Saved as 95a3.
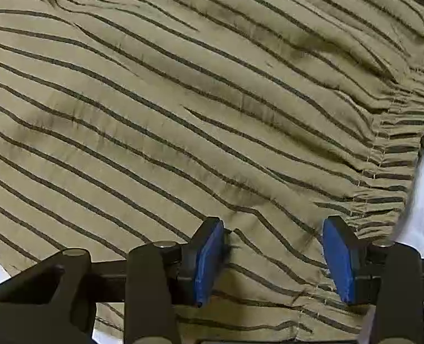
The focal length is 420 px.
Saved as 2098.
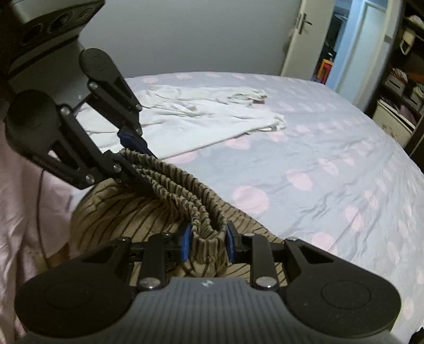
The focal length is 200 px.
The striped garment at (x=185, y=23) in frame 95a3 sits 20.6 centimeters from the camera.
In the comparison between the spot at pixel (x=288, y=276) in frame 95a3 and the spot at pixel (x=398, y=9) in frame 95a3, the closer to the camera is the spot at pixel (x=288, y=276) in frame 95a3.
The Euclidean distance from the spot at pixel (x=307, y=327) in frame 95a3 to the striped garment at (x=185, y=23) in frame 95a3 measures 15.7 centimeters.
